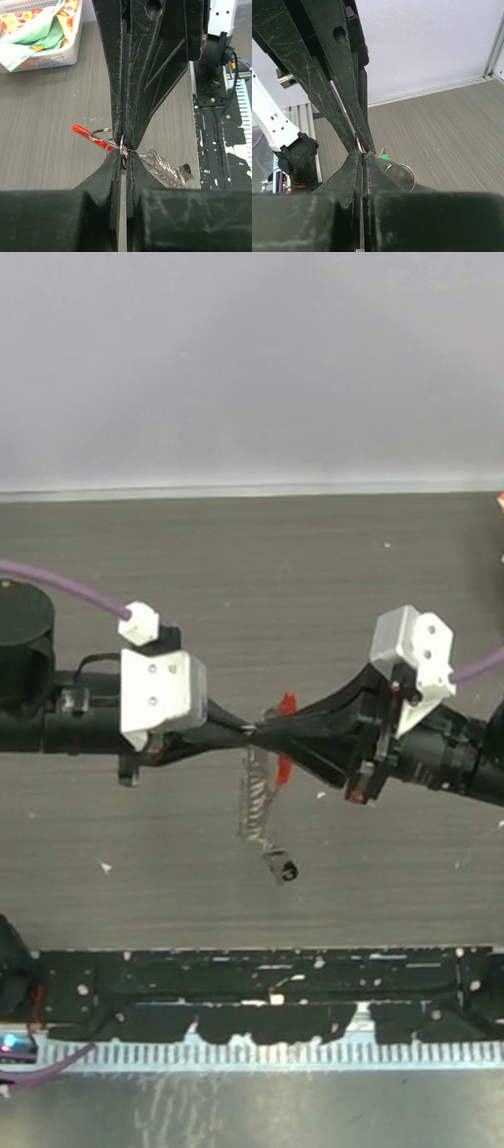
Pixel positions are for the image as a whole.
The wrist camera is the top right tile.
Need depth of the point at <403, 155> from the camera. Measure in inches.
25.1 in, roughly.

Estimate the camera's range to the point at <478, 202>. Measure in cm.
The depth is 3.5 cm.

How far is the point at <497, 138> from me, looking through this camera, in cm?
Roughly 67.3 cm.

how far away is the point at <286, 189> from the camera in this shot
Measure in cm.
It's 56.9 cm away.

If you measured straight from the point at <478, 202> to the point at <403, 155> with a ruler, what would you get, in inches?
~24.0 in

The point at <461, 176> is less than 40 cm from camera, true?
no

